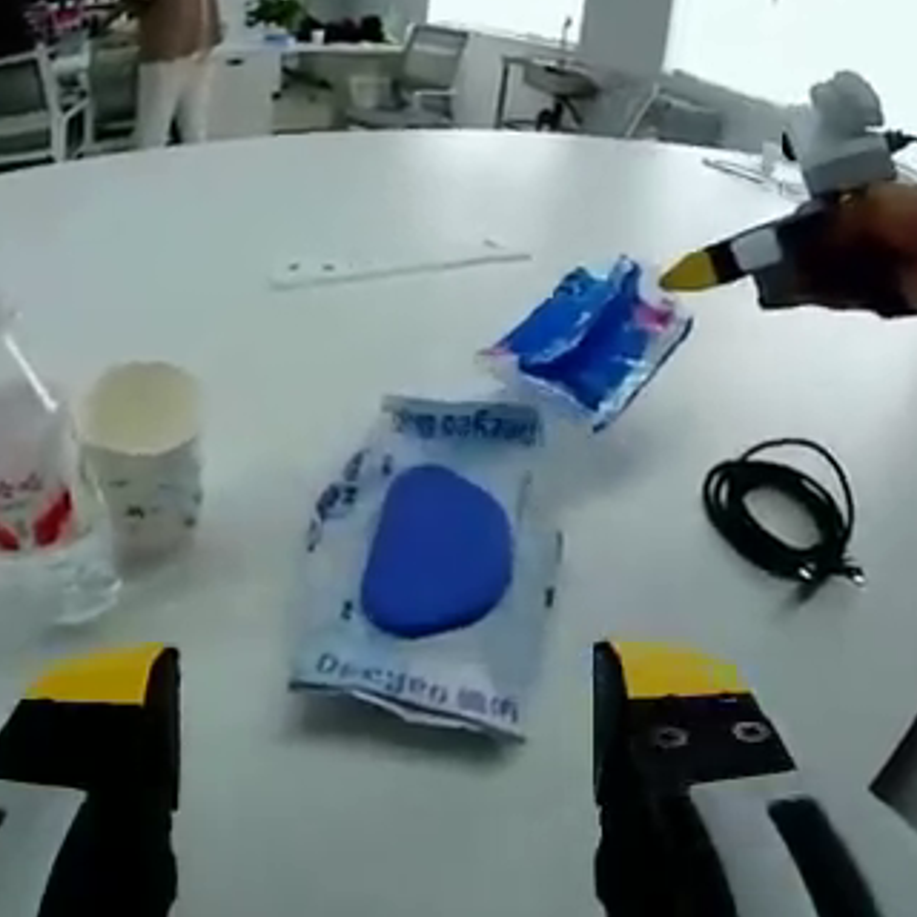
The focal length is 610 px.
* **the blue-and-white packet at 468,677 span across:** 126 mm
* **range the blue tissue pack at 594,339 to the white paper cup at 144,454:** 259 mm
